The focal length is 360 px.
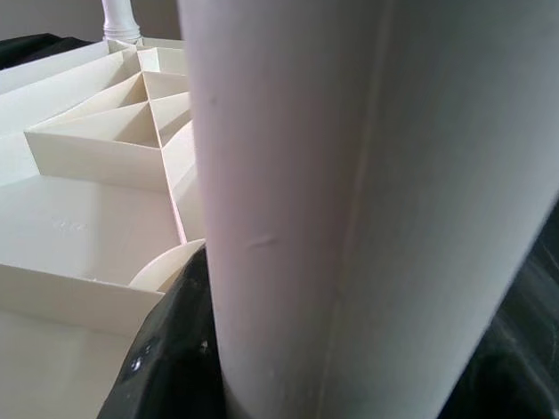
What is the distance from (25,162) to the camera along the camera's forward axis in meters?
0.236

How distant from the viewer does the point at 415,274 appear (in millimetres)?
51

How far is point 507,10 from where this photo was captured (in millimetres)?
36

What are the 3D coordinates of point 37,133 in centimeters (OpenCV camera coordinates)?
(-16.0, -5.0, 23.8)

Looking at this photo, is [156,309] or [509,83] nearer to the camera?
[509,83]

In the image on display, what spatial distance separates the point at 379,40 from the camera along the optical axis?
3.6 cm

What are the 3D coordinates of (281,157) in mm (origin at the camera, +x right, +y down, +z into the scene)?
(0, -7, 45)

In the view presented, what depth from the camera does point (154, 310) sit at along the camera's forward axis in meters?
0.067

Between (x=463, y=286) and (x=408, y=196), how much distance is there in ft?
0.062

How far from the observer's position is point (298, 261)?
0.171 ft

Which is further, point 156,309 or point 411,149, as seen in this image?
point 156,309

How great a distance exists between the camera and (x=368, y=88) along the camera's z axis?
1.52 inches

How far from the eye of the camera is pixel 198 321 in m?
0.061

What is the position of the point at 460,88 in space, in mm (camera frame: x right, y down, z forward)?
(20, -13, 39)

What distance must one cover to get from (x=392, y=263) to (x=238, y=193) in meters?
0.024

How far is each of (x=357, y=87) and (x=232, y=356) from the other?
4.4 centimetres

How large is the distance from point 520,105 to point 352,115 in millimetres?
19

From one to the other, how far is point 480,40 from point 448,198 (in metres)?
0.018

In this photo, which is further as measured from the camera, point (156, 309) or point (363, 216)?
point (156, 309)

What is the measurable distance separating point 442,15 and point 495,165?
0.019 m

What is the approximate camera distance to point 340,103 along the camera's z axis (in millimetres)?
40
